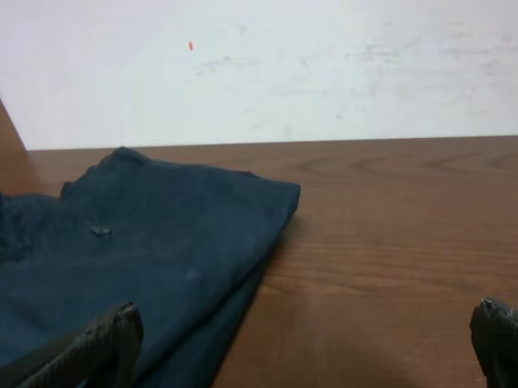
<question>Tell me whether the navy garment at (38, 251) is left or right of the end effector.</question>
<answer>left</answer>
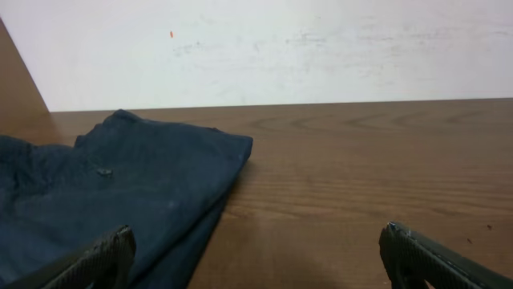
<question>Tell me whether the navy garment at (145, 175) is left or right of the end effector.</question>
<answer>left</answer>
